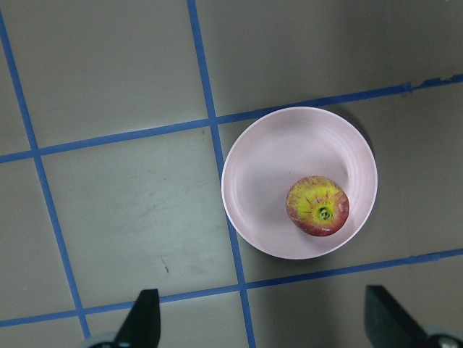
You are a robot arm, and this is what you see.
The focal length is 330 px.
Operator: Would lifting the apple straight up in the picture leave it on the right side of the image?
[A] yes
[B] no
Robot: A
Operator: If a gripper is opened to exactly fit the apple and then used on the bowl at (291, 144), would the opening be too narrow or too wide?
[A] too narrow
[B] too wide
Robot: A
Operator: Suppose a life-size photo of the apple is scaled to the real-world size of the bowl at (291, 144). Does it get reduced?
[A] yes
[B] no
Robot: B
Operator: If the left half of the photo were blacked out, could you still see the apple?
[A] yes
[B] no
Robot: A
